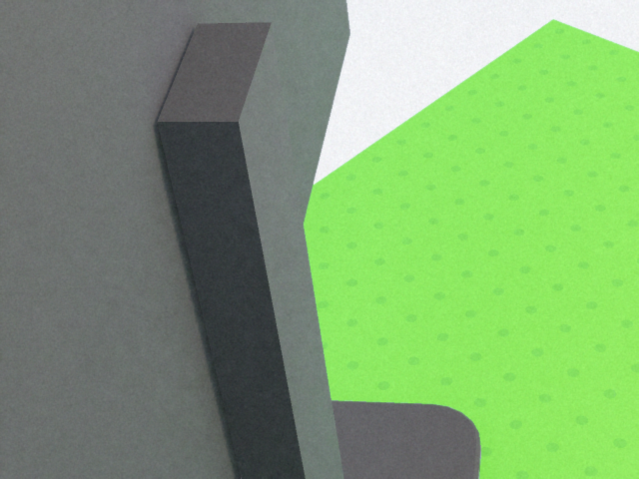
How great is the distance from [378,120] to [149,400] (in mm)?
2025

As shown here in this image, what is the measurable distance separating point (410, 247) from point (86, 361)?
437 millimetres

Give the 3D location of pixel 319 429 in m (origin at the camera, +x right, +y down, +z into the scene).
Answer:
(0.000, 0.075, 0.527)

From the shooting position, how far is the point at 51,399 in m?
0.33

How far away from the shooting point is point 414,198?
31.69 inches

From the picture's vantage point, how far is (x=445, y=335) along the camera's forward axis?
2.341ft

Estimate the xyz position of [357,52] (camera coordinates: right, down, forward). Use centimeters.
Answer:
(7.4, -36.0, 258.1)

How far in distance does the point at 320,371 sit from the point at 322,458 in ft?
0.12

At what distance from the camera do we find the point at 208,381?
0.47 metres

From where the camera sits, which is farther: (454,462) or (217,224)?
(454,462)

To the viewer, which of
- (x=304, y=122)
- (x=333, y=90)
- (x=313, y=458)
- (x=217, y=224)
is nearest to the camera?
(x=217, y=224)

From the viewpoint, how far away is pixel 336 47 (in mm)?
704

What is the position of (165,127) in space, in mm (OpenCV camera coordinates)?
(-46, -34, 401)

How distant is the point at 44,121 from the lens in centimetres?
32.0

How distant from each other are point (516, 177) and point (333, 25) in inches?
6.92

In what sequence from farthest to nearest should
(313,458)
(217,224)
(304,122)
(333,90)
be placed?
(333,90) > (304,122) > (313,458) > (217,224)

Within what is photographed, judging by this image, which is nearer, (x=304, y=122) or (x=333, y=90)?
(x=304, y=122)

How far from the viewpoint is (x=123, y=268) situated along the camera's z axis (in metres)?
0.38

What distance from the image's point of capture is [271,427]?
485mm

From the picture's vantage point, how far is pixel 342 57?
722 mm

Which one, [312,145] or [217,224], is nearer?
[217,224]
